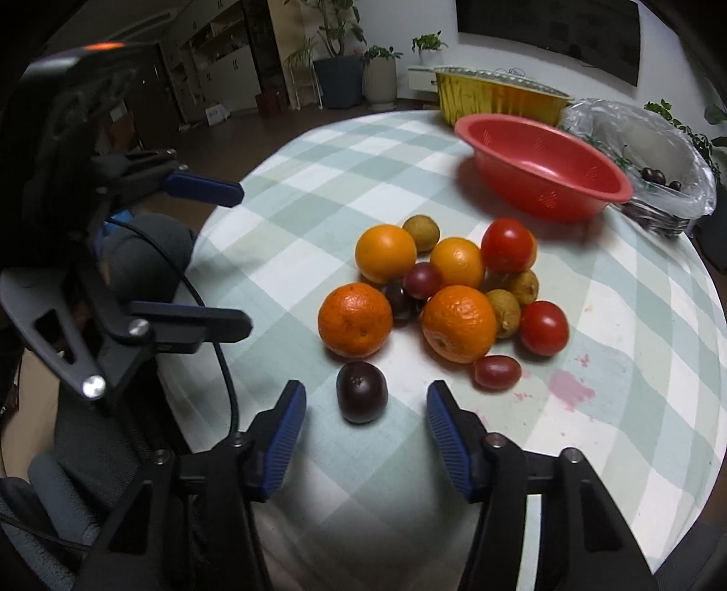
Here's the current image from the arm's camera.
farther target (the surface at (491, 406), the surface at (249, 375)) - the surface at (249, 375)
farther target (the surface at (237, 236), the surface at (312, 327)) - the surface at (237, 236)
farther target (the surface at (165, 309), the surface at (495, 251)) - the surface at (495, 251)
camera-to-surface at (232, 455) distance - 6.8 cm
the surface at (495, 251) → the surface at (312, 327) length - 11.6 cm
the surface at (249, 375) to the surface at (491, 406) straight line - 13.7 cm
